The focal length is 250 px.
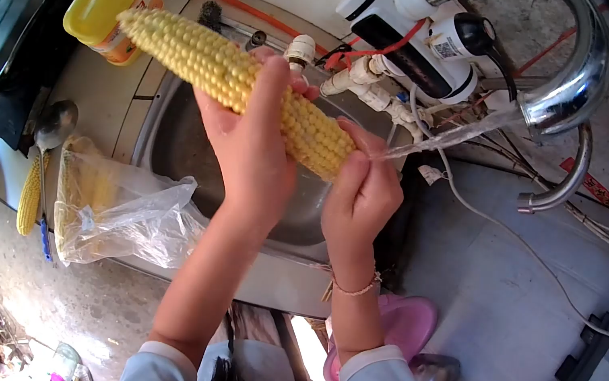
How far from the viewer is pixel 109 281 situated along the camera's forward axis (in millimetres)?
1034

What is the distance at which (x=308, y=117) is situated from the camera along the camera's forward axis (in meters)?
0.164

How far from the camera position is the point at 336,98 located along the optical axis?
1.625 feet

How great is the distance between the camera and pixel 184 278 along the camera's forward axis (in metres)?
0.200

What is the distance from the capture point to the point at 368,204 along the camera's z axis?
0.184 metres

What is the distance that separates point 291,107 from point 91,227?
1.294 feet

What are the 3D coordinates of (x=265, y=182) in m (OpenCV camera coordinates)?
(-0.024, -0.005, 0.155)

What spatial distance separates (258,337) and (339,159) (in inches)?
17.36

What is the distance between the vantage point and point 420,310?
632mm

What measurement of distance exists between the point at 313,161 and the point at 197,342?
221mm

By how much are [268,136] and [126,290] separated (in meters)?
1.427

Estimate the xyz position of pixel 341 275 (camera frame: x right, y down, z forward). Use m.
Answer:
(0.038, 0.085, 0.239)

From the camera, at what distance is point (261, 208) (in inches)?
6.46

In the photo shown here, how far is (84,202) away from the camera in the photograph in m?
0.314

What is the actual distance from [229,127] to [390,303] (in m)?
0.563

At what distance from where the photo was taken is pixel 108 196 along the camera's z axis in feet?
1.110

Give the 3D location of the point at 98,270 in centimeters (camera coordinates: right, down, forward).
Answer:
(-117.6, 42.0, 99.5)
